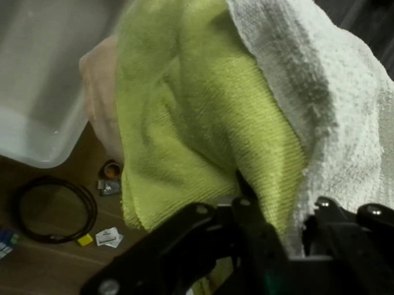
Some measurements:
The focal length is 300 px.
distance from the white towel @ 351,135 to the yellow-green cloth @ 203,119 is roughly 6.1 centimetres
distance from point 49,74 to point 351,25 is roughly 181.2 centimetres
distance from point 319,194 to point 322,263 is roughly 3.2 centimetres
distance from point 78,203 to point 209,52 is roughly 82.8 centimetres
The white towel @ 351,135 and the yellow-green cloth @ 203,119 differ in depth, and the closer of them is the white towel.
